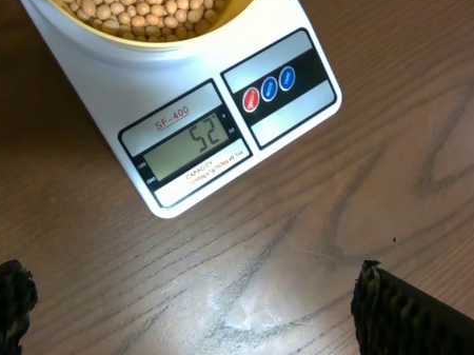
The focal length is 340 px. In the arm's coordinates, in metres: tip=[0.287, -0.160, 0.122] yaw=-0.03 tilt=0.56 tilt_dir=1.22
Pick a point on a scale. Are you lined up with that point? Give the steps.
Scale: at (198, 109)
Where the gripper would land: (156, 230)
Error right in the image ~ 0.023 m
Error up in the image ~ 0.076 m
Image right, in the arm's axes = (cos(yaw), sin(yaw)) = (cos(-0.03), sin(-0.03)) = (1.000, -0.030)
Image up, in the arm's axes = (-sin(yaw), cos(yaw)) = (0.030, 1.000)
Move = error right * image right + error up * image up = 0.023 * (1.000, -0.030) + 0.076 * (0.030, 1.000) = (0.025, 0.075) m
Target = tip + move = (0.287, -0.160) + (0.025, 0.075) = (0.312, -0.085) m
Distance to move = sqrt(0.025**2 + 0.075**2) = 0.079 m
Lined up (within 0.02 m)? 0.079 >= 0.02, so no
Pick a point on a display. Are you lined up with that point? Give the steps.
Display: at (202, 137)
Where the gripper would land: (156, 230)
Error right in the image ~ 0.026 m
Error up in the image ~ 0.059 m
Image right, in the arm's axes = (cos(yaw), sin(yaw)) = (cos(-0.03), sin(-0.03)) = (1.000, -0.030)
Image up, in the arm's axes = (-sin(yaw), cos(yaw)) = (0.030, 1.000)
Move = error right * image right + error up * image up = 0.026 * (1.000, -0.030) + 0.059 * (0.030, 1.000) = (0.028, 0.058) m
Target = tip + move = (0.287, -0.160) + (0.028, 0.058) = (0.315, -0.102) m
Distance to move = sqrt(0.028**2 + 0.058**2) = 0.064 m
Lined up (within 0.02 m)? 0.064 >= 0.02, so no
